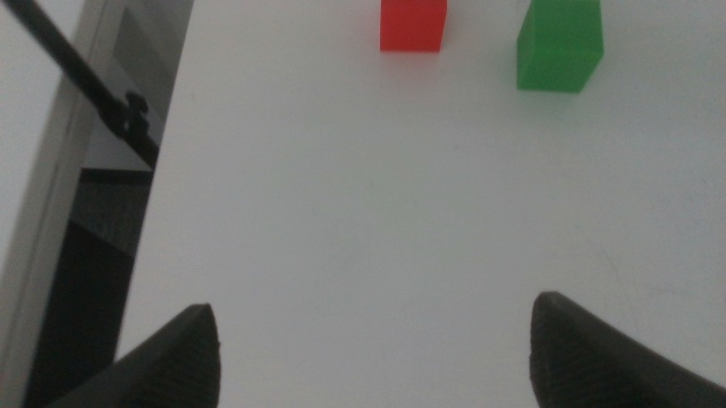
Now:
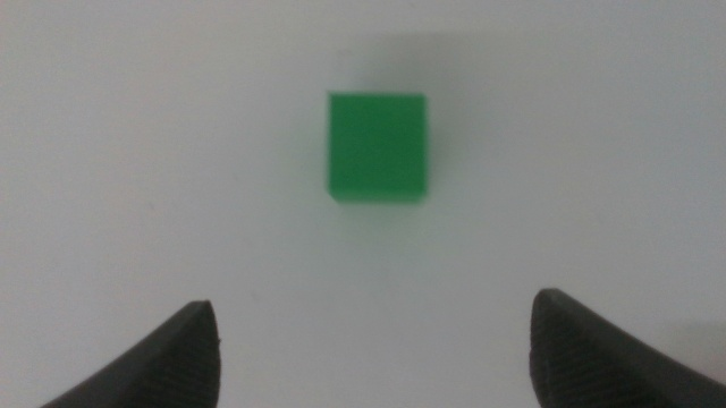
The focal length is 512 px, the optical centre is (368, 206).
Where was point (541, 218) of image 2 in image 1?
[673, 108]
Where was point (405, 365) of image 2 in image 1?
[575, 201]
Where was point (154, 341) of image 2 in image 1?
on the gripper
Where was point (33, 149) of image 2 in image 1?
[297, 47]
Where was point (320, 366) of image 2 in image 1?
[508, 198]
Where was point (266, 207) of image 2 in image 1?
[465, 92]
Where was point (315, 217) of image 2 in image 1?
[502, 100]
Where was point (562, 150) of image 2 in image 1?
[683, 67]
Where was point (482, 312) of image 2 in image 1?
[633, 168]
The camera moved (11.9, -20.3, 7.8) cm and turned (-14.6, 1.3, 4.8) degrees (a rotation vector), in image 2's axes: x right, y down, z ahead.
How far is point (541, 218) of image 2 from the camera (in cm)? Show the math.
Same point in image 1: (673, 108)
Lens distortion: small
Without the rotation = (673, 108) rotated by (14.6, -1.3, -4.8) degrees = (669, -63)
Disparity in y = -63 - 218 = -281 px
Pixels from centre = -63 - 206 = -269 px
Depth = (focal length * move down - pixels from centre * move ahead) / disparity = (512 * (-20.3) - (-269) * 7.8) / (-281) = (-10393.6 - (-2098.2)) / (-281) = -8295.4 / (-281) = 29.5 cm
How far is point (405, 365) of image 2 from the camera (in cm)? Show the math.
Same point in image 1: (575, 201)
Lens distortion: small
Without the rotation = (575, 201) rotated by (14.6, -1.3, -4.8) degrees = (563, 50)
Disparity in y = 50 - 365 = -315 px
Pixels from centre = 50 - 206 = -156 px
Depth = (focal length * move down - pixels from centre * move ahead) / disparity = (512 * (-20.3) - (-156) * 7.8) / (-315) = (-10393.6 - (-1216.8)) / (-315) = -9176.8 / (-315) = 29.1 cm
